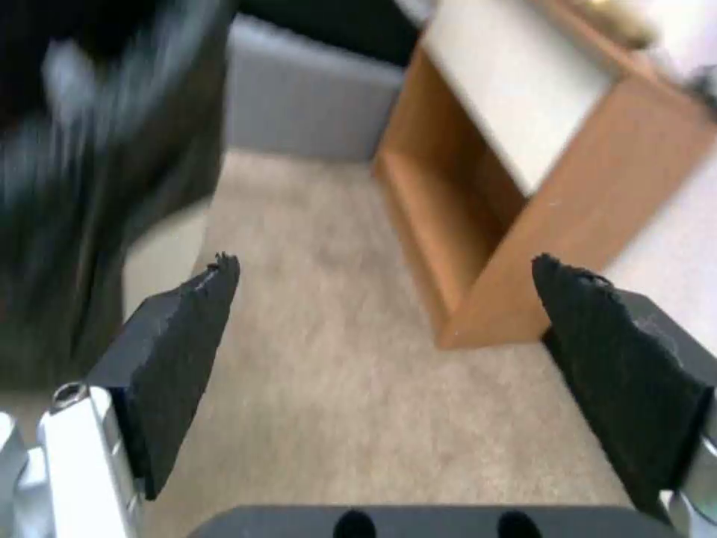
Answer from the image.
> Need to know the nearer one: pixel (287, 65) or pixel (117, 111). Format: JSON
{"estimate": "pixel (117, 111)"}
> does the camera sit more than 10 inches from pixel (296, 331)
Format: JSON
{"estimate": true}
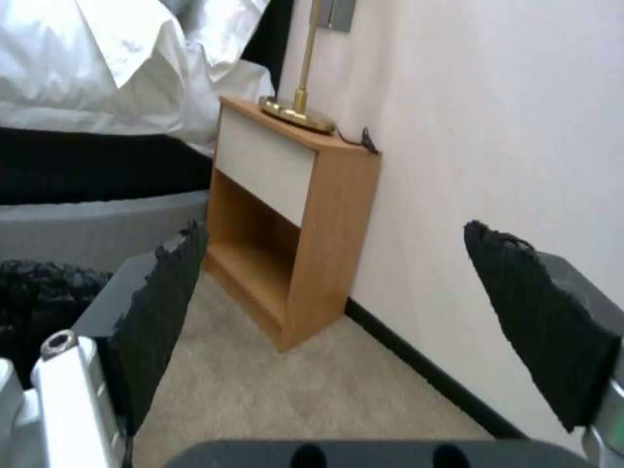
> Need to know the nearer one: pixel (30, 40) or pixel (88, 128). Format: JSON
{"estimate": "pixel (30, 40)"}
> does the camera sit more than 8 inches from pixel (556, 283)
Format: JSON
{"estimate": false}
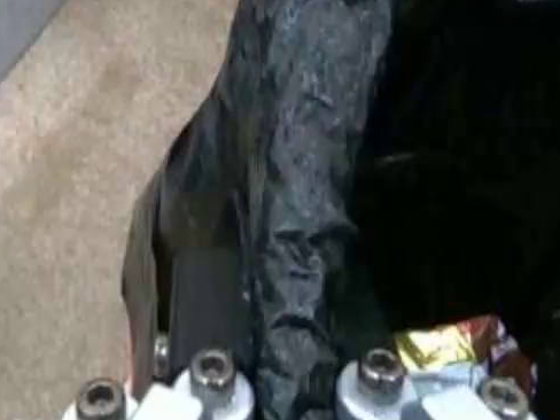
> Need to know the nearer one: pixel (223, 295) or pixel (516, 178). Format: JSON
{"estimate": "pixel (223, 295)"}
> does the camera sit more than 5.1 inches from pixel (297, 303)
Format: JSON
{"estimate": false}
